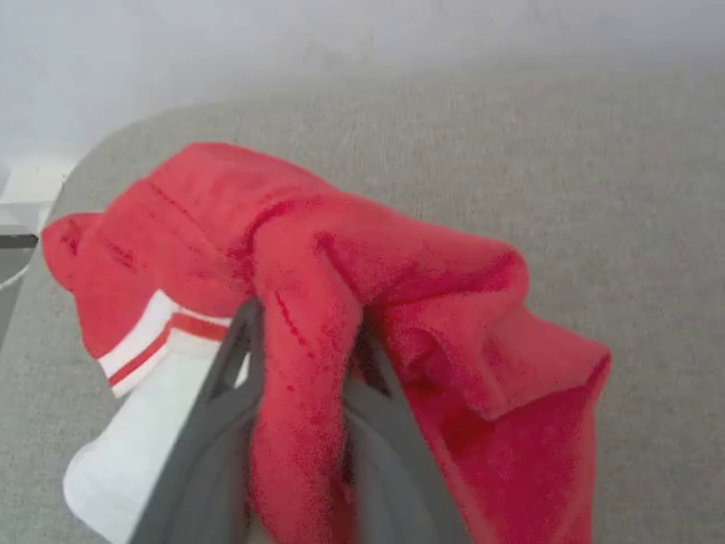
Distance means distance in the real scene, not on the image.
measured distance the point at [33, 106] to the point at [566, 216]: 54.3 cm.
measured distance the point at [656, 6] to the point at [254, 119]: 28.8 cm.
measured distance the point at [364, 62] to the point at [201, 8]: 13.7 cm.
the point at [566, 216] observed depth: 27.5 cm.
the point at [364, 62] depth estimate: 46.3 cm.
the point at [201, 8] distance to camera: 42.6 cm.
